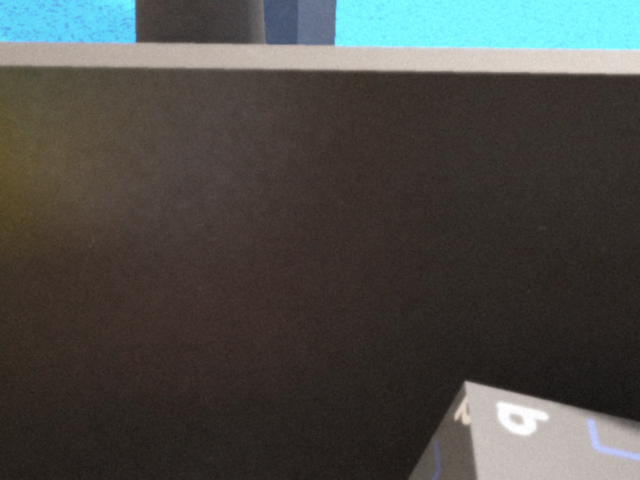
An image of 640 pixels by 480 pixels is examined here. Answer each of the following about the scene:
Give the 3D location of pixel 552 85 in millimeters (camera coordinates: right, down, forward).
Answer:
(44, -29, 245)

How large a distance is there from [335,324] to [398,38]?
1.739 meters

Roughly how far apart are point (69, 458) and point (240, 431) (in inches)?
1.63

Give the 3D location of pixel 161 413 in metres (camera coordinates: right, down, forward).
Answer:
(-0.036, 0.040, 0.298)

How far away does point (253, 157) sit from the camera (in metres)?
0.254

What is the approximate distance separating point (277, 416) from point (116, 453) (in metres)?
0.040

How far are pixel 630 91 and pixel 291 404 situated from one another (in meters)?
0.105

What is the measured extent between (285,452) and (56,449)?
5.3 cm

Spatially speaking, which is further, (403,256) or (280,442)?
(280,442)

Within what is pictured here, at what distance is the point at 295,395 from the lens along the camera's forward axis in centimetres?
29.5

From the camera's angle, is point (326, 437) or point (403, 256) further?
point (326, 437)

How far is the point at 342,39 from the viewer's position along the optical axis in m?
1.980

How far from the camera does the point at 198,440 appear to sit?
0.303 m

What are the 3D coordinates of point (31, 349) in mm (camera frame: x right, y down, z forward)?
(-63, 24, 285)

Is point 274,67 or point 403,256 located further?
point 403,256

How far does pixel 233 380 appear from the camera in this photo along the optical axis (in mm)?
292

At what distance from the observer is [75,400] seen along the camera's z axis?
0.295 meters

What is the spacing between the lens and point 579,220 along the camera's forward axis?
265 mm

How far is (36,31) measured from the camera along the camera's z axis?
197.9 centimetres

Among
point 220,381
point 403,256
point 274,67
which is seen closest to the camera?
point 274,67

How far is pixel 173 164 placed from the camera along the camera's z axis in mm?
255

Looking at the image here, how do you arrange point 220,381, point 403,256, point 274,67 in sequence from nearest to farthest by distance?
point 274,67
point 403,256
point 220,381

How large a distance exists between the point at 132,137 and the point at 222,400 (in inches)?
2.87
